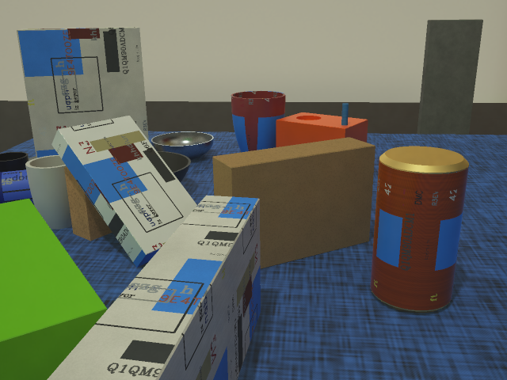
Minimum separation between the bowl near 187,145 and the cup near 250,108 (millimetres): 37
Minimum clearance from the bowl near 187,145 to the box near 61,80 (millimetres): 7
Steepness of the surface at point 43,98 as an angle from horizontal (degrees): 90
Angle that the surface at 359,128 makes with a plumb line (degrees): 1
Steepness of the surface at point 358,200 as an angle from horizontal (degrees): 90
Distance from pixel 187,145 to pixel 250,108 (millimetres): 153
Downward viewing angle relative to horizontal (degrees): 19
